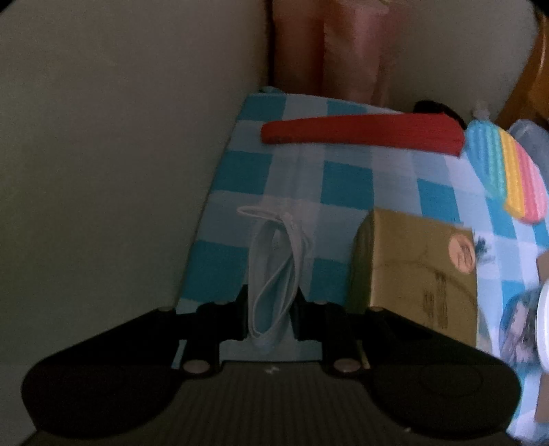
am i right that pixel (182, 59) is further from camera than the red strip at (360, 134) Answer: no
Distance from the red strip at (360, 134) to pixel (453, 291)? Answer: 0.201 metres
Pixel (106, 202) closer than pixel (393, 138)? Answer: yes
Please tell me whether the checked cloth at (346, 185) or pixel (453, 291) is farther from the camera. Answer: the checked cloth at (346, 185)
